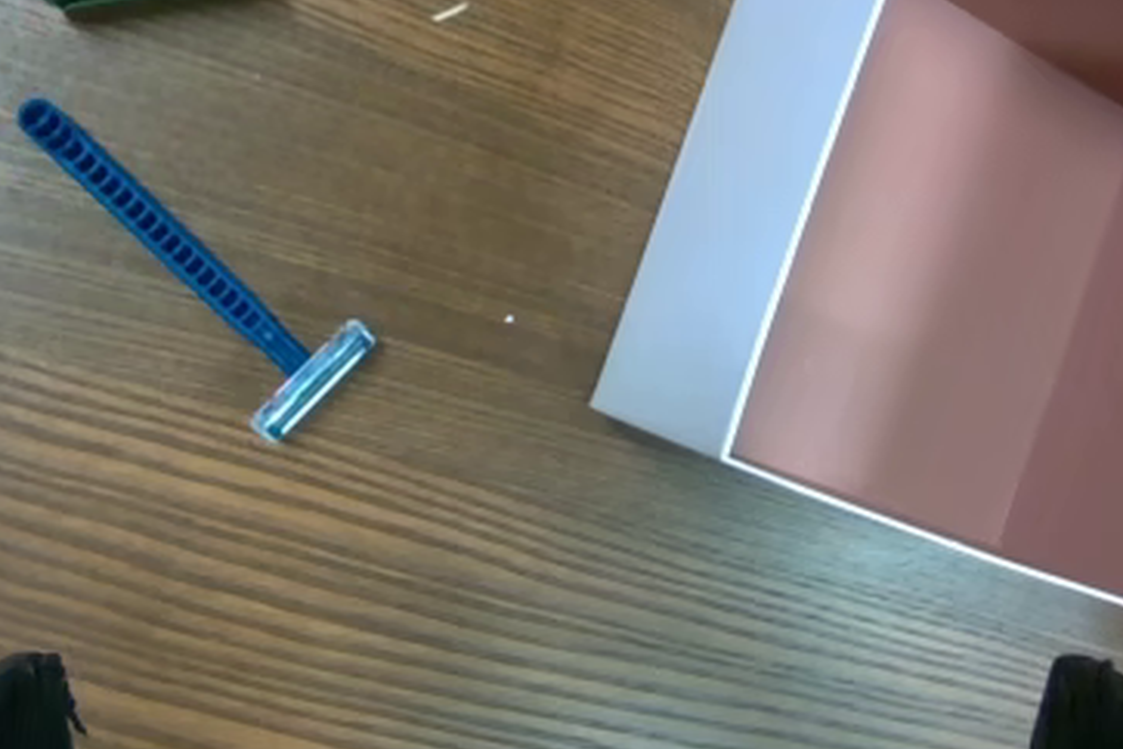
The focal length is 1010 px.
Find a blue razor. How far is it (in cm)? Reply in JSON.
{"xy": [314, 372], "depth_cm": 29.8}
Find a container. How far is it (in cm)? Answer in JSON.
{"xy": [966, 320], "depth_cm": 38.7}
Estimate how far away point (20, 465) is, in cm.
28.5
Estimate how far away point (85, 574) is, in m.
0.293
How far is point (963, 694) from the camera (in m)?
0.402
